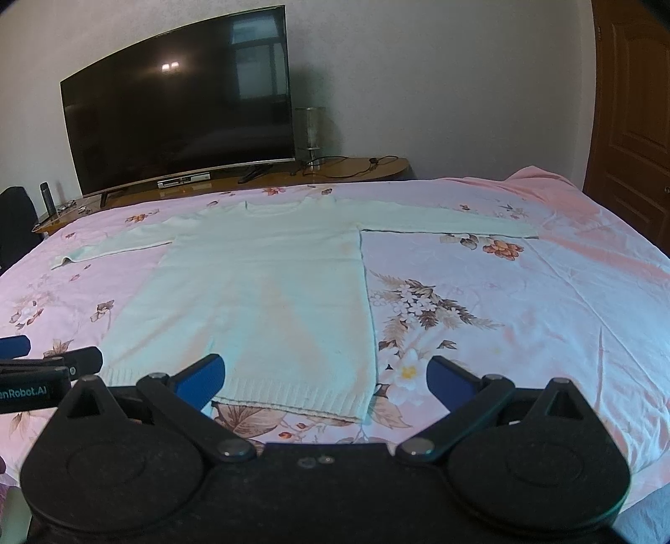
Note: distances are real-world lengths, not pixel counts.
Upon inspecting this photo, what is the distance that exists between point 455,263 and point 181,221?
59.2 cm

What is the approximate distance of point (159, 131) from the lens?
1.077m

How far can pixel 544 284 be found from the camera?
418 mm

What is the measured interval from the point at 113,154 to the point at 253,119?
2.322ft

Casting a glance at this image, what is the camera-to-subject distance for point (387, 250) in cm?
51.5

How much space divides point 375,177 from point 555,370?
0.993 meters

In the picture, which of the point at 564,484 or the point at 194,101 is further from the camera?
the point at 194,101

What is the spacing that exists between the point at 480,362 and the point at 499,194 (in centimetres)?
60.4

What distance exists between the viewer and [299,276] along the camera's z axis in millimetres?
463

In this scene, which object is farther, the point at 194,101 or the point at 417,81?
the point at 417,81

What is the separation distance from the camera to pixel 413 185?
0.796 metres

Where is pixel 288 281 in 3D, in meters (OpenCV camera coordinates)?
(-0.062, -0.010, 0.453)

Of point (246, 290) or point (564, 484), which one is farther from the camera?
point (246, 290)

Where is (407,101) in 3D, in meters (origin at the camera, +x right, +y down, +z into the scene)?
(0.353, -0.868, 1.238)

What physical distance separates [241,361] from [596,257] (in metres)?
0.666

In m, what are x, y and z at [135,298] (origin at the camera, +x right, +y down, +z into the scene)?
(-0.311, 0.017, 0.430)

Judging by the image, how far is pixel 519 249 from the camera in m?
0.505

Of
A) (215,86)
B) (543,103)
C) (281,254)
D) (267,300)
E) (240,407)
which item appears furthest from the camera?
(543,103)

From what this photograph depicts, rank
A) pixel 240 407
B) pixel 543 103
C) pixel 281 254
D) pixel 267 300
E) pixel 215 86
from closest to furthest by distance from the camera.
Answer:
pixel 240 407 → pixel 267 300 → pixel 281 254 → pixel 215 86 → pixel 543 103

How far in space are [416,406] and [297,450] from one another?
25.3 cm

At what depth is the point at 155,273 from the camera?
19.19 inches

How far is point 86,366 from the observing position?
0.519 feet

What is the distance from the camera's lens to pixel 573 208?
62.9cm
